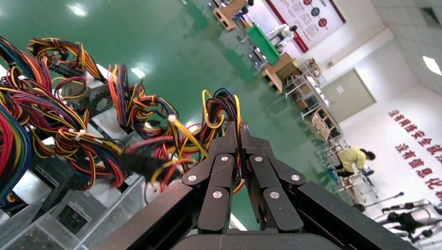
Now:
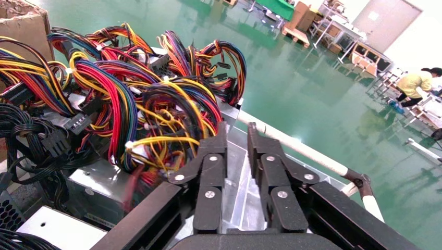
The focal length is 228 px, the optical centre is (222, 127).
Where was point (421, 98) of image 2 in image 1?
[353, 173]
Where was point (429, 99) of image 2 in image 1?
[358, 176]
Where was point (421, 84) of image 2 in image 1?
[356, 161]
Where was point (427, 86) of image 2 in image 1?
[360, 165]
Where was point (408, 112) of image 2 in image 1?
[340, 181]
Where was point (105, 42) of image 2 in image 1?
[53, 50]
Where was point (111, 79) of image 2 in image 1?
[10, 123]
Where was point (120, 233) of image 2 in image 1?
on the gripper
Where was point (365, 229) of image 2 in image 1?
on the gripper
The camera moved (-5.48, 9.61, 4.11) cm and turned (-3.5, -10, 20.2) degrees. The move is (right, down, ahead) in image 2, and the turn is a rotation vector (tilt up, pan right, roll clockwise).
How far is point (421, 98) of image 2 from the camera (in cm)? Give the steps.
Same point in image 1: (353, 173)
Lens distortion: small
With the camera's turn undone = (353, 173) rotated by (3.5, 10, -20.2) degrees = (418, 103)
Disparity in y = 103 - 98 = 5 px, too small to triangulate
Depth ≈ 472.3 cm
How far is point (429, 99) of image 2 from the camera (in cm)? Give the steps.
Same point in image 1: (358, 176)
Lens distortion: small
With the camera's turn undone = (358, 176) rotated by (3.5, 10, -20.2) degrees = (425, 104)
Disparity in y = 104 - 99 = 5 px, too small to triangulate
Depth ≈ 473.2 cm
